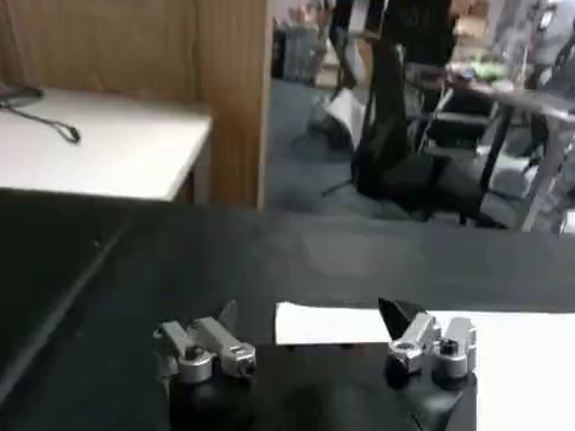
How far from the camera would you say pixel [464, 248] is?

The camera is 19.5in from pixel [464, 248].

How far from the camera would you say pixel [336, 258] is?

The camera is 17.8in from pixel [336, 258].

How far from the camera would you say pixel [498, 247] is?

The camera is 19.9in from pixel [498, 247].

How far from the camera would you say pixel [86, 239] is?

The camera is 17.2in from pixel [86, 239].

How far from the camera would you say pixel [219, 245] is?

The camera is 17.9in from pixel [219, 245].

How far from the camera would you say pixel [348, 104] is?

The camera is 132.3in from pixel [348, 104].

